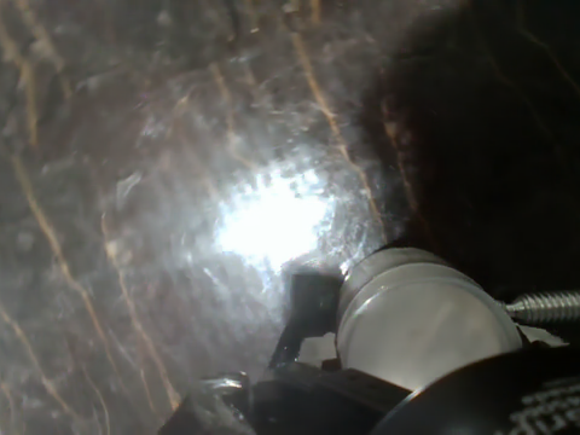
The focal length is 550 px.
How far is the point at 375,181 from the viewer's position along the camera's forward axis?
0.858 ft

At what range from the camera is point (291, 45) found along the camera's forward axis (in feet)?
0.86

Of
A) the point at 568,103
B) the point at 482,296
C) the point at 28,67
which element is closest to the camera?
the point at 482,296

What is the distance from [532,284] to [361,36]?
144 mm

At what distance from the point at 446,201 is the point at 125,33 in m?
0.17

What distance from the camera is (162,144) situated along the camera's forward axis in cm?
26.9

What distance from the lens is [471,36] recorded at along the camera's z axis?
0.26 meters

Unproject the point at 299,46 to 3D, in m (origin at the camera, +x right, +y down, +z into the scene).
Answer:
(0.004, -0.081, 0.262)

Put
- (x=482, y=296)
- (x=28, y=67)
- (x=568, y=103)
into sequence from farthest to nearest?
(x=28, y=67)
(x=568, y=103)
(x=482, y=296)

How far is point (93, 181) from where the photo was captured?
27.3 cm

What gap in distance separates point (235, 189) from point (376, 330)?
0.11m

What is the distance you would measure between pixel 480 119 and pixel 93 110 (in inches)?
7.30

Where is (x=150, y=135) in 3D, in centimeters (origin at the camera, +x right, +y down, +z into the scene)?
(-6.7, -3.9, 27.0)

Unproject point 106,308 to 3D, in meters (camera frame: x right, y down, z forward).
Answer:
(-0.089, 0.045, 0.275)

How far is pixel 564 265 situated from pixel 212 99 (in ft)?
0.61

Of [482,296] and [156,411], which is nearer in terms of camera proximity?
[482,296]

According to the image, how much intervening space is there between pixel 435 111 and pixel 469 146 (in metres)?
0.02

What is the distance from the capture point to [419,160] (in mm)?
259

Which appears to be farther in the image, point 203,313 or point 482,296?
point 203,313

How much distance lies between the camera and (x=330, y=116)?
0.26 meters

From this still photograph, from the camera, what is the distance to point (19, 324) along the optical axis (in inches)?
11.01

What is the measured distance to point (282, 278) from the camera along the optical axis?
0.878ft

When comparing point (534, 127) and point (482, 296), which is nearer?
point (482, 296)
